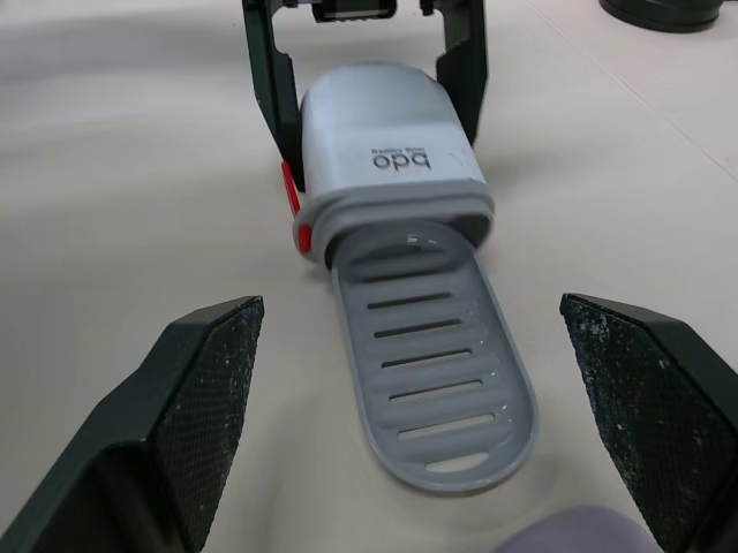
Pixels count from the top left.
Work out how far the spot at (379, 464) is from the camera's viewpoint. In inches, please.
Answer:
4.8 inches.
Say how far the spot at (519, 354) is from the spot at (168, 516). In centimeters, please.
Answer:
10.7 centimeters.
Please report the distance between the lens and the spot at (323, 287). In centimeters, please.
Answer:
16.2 centimeters.
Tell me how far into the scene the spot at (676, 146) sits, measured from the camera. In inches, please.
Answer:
8.8 inches.
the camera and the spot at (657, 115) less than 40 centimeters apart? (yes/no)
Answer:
Yes.
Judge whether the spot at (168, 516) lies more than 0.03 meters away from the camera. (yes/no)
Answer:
Yes.
